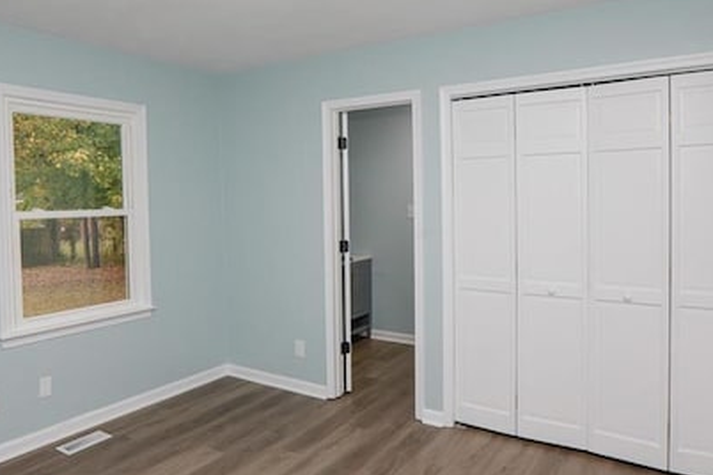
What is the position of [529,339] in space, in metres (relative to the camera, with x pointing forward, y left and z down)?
(3.44, -1.01, 0.59)

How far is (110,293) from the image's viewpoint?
3.91 meters

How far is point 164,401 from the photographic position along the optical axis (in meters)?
4.11

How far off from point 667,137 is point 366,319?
11.8 feet

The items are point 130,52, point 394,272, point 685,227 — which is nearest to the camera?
point 685,227

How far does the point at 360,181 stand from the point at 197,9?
10.3ft

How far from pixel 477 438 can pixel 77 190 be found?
3.00 meters

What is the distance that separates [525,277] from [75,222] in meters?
2.87

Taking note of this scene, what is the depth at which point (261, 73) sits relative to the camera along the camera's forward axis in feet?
14.2

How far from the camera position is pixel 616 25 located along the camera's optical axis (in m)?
3.04

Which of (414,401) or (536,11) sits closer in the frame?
(536,11)

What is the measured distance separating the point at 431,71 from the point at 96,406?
3082 millimetres

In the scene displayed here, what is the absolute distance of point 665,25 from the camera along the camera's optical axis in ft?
9.57

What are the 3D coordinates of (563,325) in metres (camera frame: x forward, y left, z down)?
(3.33, -1.16, 0.49)

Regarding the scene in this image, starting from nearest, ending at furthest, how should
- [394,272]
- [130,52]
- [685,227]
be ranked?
[685,227]
[130,52]
[394,272]

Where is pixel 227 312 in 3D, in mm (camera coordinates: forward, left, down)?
(4703, 1080, 622)

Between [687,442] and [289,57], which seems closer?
[687,442]

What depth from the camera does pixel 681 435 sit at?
120 inches

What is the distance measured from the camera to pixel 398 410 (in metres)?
3.99

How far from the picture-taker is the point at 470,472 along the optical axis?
3126 millimetres

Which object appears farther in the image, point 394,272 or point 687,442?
point 394,272

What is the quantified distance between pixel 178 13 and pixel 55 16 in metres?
0.69

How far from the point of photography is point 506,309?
3489mm
